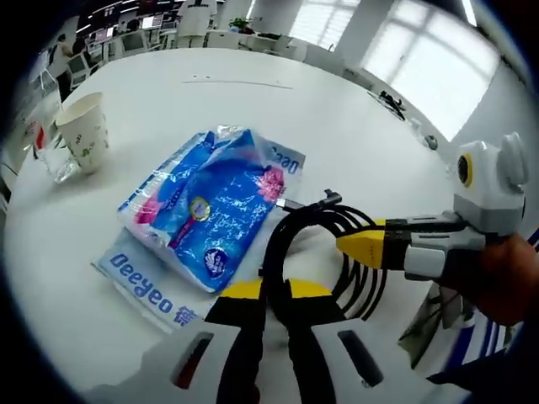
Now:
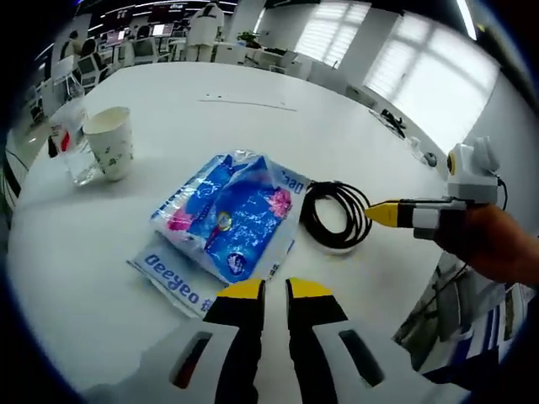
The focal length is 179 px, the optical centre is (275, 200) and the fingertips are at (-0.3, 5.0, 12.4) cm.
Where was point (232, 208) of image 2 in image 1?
[211, 193]
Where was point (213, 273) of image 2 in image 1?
[185, 276]
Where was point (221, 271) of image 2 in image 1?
[195, 273]
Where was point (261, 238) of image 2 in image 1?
[247, 229]
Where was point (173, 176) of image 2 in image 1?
[149, 161]
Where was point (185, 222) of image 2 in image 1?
[155, 213]
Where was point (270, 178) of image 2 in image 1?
[259, 155]
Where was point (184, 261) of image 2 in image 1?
[155, 261]
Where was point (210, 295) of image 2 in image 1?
[185, 301]
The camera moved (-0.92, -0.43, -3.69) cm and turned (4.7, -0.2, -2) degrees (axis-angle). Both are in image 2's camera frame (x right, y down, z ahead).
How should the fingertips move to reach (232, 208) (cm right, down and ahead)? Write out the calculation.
Same point in image 1: (211, 193)
Lens distortion: too large to triangulate
Depth ≈ 18.0 cm
Right of the camera = (x - centre x) · depth / focal length = (232 - 275) · 18.0 / 179 = -4.3 cm
Down from the camera = (y - centre y) · depth / focal length = (208 - 200) · 18.0 / 179 = 0.8 cm
Offset = (right, down, depth) - fingertips = (-4.3, 0.8, 18.0) - (-0.3, 5.0, 12.4) = (-4.0, -4.2, 5.6) cm
Between the fingers? no
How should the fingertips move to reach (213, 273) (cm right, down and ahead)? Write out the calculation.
Same point in image 1: (185, 276)
Lens distortion: too large to triangulate
Depth ≈ 13.4 cm
Right of the camera ≈ -5.2 cm
Down from the camera ≈ 6.1 cm
Offset = (right, down, depth) - fingertips = (-5.2, 6.1, 13.4) - (-0.3, 5.0, 12.4) = (-4.9, 1.1, 1.0) cm
Between the fingers? maybe
